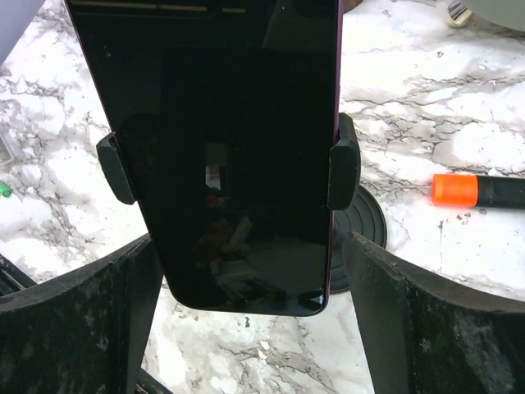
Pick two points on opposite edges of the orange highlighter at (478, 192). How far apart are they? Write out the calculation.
Actual size ~ 2.6 cm
Edge pixels: (478, 206), (479, 175)
Apparent size = sqrt((479 - 478)**2 + (206 - 175)**2) = 31 px
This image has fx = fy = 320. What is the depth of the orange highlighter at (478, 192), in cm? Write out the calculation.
Depth = focal length * actual size / apparent size = 320 * 2.6 / 31 = 26.8 cm
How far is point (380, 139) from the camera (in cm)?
31.7
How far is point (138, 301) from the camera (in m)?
0.117
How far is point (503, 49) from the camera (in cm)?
30.8
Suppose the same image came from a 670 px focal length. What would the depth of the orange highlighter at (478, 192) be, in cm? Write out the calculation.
Depth = focal length * actual size / apparent size = 670 * 2.6 / 31 = 56.2 cm
